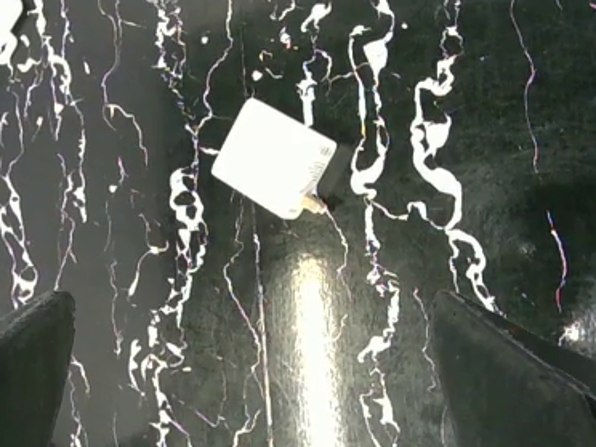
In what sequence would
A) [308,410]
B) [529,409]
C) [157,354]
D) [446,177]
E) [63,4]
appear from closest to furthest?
1. [529,409]
2. [446,177]
3. [308,410]
4. [157,354]
5. [63,4]

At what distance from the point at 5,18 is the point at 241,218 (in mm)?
257

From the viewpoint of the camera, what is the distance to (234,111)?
42.0 centimetres

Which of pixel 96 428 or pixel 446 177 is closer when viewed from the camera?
pixel 446 177

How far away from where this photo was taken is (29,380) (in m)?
0.118

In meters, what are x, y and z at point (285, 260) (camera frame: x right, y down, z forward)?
(-0.008, 0.024, 0.405)

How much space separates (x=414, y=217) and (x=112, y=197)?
0.220 meters

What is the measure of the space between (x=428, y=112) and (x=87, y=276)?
27.2 centimetres

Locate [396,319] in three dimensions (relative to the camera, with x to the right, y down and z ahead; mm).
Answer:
(58, 57, 379)

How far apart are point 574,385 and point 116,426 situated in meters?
0.418

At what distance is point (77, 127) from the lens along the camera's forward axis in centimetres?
46.7

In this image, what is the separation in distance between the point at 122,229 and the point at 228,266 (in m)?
0.090

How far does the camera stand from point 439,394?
369 mm

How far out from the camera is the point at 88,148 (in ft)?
1.520

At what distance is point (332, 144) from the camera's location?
376mm

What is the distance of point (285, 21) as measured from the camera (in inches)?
16.04

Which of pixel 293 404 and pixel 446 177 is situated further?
pixel 293 404

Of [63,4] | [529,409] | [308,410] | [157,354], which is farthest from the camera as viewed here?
[63,4]

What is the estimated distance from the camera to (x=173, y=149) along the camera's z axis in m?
0.436

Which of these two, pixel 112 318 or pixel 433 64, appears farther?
pixel 112 318

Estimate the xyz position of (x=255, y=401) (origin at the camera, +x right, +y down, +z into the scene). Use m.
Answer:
(-0.028, 0.117, 0.411)

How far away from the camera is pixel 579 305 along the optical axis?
1.127ft

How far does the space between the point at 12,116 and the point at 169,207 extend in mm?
168
